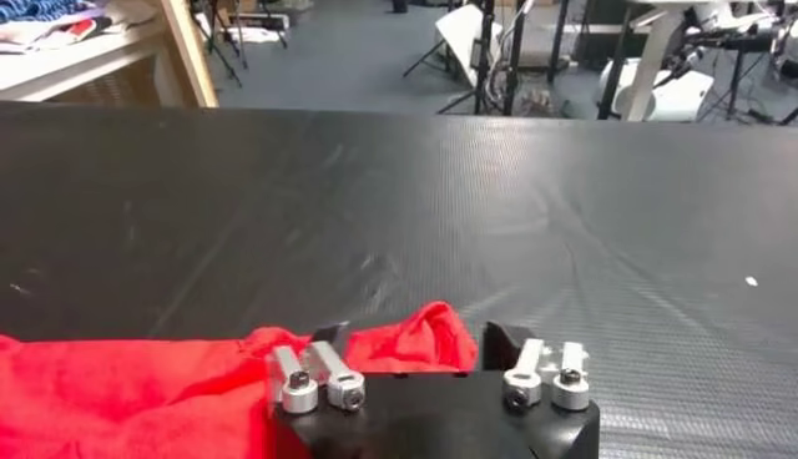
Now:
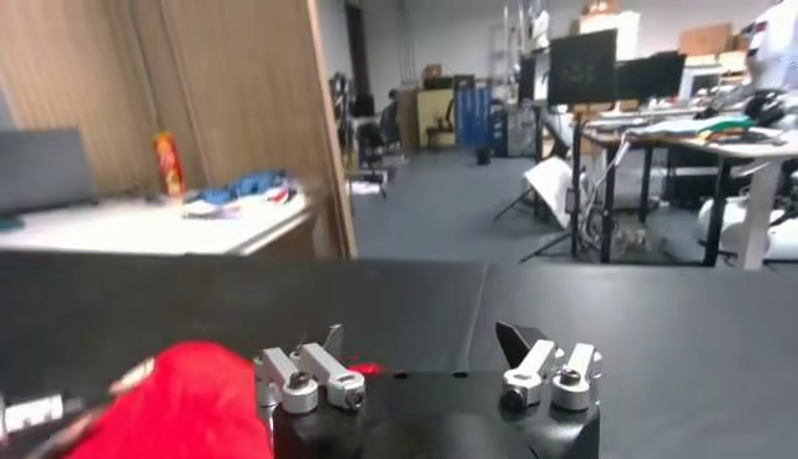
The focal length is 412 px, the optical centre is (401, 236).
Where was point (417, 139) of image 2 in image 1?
out of view
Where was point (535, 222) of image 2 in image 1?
[446, 80]
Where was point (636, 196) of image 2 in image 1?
[548, 54]
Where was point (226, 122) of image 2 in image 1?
out of view
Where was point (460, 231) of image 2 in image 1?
[366, 88]
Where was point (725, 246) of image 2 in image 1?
[616, 108]
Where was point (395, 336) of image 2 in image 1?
[149, 207]
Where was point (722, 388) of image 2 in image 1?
[522, 261]
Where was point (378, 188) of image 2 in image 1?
[277, 36]
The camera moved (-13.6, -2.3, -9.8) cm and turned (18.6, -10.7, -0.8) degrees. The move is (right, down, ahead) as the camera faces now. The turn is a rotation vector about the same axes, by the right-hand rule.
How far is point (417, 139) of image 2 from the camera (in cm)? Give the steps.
In image 1: out of view, so can't triangulate
Depth ≈ 699.3 cm
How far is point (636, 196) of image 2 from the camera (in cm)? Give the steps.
In image 1: (548, 54)
Lens distortion: small
Without the rotation = (548, 54) rotated by (-18.6, 10.7, 0.8) degrees = (627, 192)
Disparity in x = 627 - 636 = -9 px, too small to triangulate
Depth ≈ 347.5 cm
